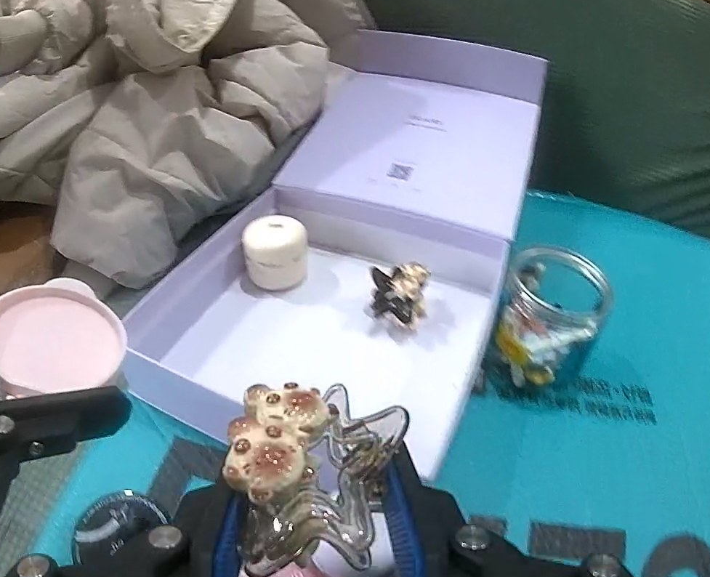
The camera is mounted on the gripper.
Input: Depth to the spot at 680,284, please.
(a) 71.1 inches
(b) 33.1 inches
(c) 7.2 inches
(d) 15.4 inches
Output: (d)
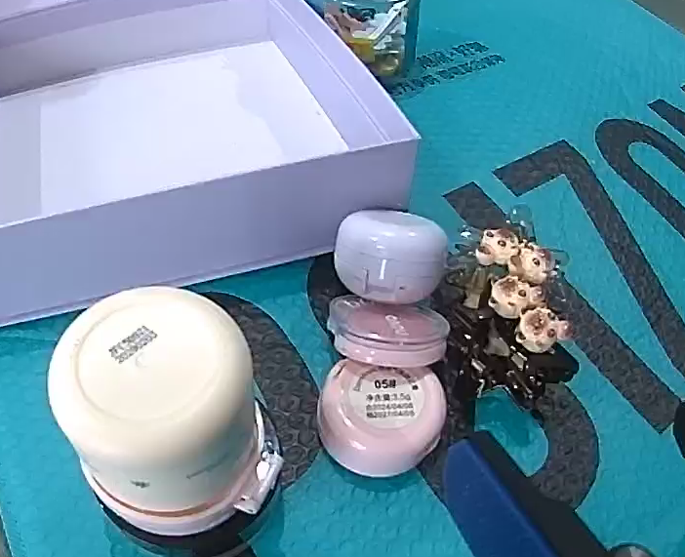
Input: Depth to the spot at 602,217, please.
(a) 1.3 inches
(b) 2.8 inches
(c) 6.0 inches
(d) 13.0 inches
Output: (d)
